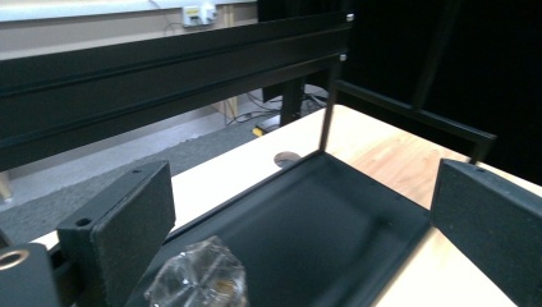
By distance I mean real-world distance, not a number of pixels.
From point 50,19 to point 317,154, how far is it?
1.292m

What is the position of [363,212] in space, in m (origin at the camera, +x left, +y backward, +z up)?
(-0.124, -0.373, -0.079)

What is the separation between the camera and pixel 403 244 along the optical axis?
1.084 feet

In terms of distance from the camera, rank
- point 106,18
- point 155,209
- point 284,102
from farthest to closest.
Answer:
1. point 284,102
2. point 106,18
3. point 155,209

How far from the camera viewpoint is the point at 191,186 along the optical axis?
1.388 ft

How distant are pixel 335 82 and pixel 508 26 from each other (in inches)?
20.00

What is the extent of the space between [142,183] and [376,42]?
3.007ft

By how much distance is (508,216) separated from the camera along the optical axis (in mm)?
68

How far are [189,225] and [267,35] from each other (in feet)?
0.779

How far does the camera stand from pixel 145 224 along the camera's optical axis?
0.077 meters

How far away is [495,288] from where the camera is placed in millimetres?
299

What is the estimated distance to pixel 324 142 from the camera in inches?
18.73

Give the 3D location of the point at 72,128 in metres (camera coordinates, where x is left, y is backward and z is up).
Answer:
(0.159, -0.220, 0.020)

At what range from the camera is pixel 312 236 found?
1.106ft

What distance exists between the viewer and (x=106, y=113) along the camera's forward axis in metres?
0.229

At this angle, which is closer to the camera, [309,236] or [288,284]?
[288,284]

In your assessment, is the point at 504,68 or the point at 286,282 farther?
the point at 504,68
